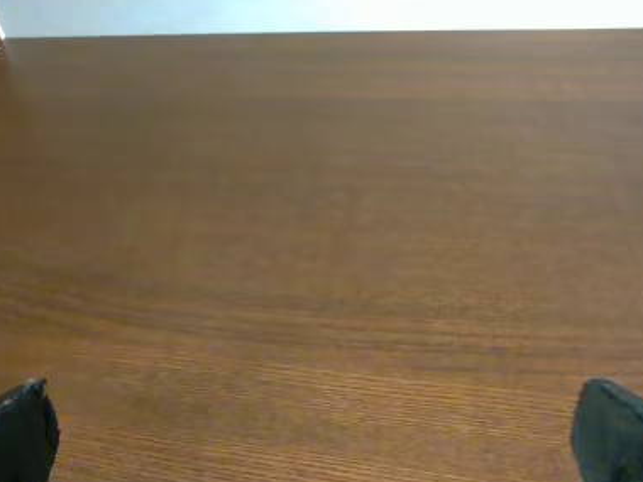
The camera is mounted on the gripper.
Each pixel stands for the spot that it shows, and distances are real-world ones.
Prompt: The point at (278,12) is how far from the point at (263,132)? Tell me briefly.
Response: 21.4 cm or so.

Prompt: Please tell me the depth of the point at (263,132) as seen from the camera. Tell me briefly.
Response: Maybe 45.2 cm.

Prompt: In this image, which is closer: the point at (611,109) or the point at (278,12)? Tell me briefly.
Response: The point at (611,109) is nearer.

